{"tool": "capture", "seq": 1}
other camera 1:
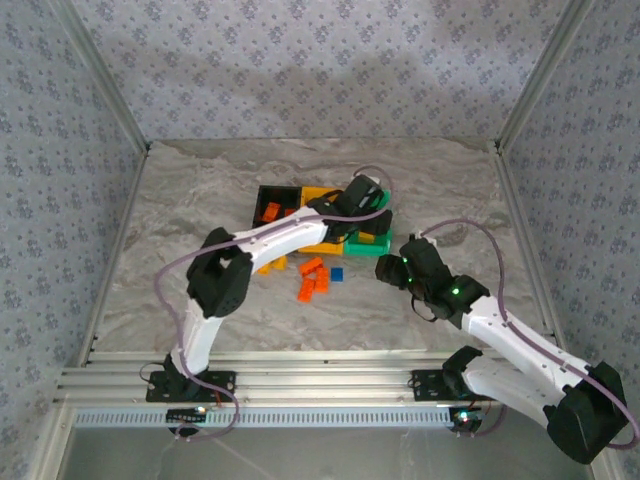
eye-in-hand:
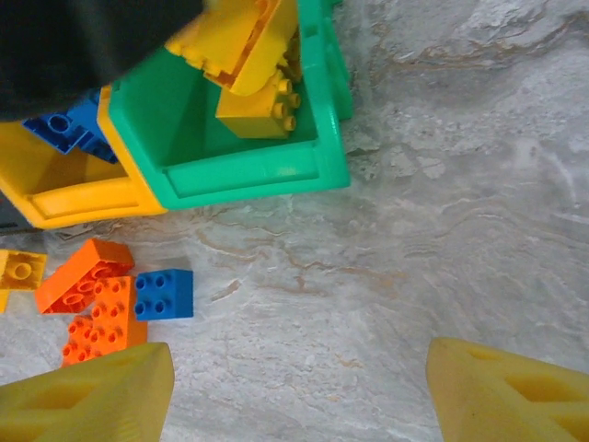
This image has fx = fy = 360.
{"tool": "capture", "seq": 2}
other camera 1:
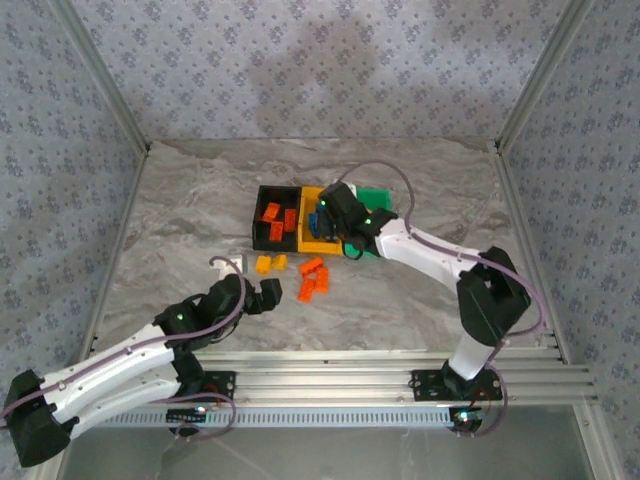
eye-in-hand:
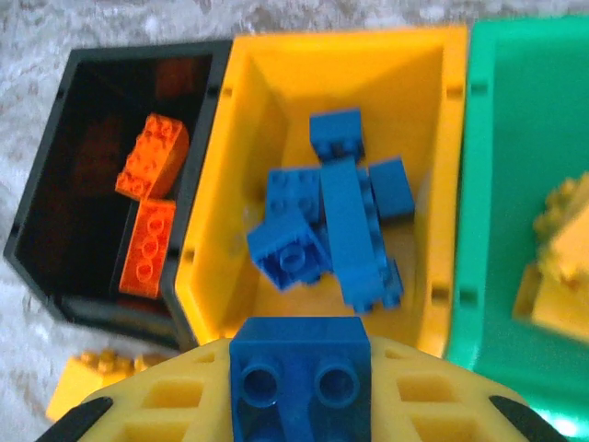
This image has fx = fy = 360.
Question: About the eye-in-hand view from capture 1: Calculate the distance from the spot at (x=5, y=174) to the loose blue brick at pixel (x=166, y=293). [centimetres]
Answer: Roughly 14.2 cm.

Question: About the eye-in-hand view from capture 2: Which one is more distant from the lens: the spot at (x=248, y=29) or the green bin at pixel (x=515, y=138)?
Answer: The spot at (x=248, y=29).

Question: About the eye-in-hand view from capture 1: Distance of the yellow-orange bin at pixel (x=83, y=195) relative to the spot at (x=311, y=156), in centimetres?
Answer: Roughly 16.4 cm.

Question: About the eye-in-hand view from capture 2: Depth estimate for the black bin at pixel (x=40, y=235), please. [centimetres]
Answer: Roughly 22.0 cm.

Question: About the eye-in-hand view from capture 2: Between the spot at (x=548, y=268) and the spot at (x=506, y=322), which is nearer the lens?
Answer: The spot at (x=548, y=268).

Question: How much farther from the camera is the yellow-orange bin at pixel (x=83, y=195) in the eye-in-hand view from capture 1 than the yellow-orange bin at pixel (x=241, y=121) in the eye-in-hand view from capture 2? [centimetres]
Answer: 4.7 cm.

